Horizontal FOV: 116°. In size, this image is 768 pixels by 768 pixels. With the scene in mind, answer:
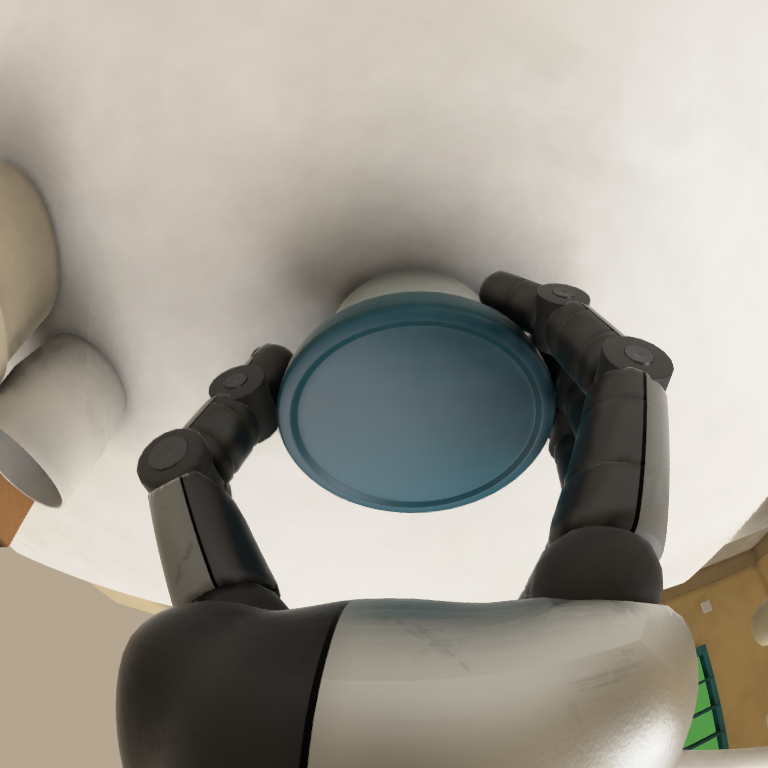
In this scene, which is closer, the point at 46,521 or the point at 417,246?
the point at 417,246

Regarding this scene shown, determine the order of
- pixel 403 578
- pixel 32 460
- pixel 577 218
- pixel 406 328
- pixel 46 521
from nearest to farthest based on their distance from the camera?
pixel 406 328 < pixel 577 218 < pixel 32 460 < pixel 403 578 < pixel 46 521

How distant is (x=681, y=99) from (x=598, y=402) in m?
0.146

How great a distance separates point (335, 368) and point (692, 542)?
1.496 feet

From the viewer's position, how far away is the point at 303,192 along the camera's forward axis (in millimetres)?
127

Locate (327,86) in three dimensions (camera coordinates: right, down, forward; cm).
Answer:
(-2.0, -10.4, 10.3)

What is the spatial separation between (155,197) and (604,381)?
0.170m

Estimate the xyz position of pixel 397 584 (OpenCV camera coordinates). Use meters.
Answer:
(0.013, 0.191, 0.326)

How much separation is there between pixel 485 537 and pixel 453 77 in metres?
0.285

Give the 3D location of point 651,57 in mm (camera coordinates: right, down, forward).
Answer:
(104, -126, 80)

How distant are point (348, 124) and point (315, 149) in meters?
0.015

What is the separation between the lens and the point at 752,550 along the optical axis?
7.821ft

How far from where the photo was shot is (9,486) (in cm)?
23.6

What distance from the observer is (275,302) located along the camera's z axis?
0.512 feet

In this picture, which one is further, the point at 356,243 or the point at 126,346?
the point at 126,346

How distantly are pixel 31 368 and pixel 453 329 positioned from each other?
0.201 meters

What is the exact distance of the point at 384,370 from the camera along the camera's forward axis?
110 millimetres

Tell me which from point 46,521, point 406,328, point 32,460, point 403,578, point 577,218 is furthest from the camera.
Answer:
point 46,521

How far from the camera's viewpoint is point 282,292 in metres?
0.153

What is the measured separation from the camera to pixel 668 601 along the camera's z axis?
239.4 centimetres

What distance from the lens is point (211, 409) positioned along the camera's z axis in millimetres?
102

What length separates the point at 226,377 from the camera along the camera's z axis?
0.383 ft

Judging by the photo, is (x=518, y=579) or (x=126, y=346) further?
(x=518, y=579)
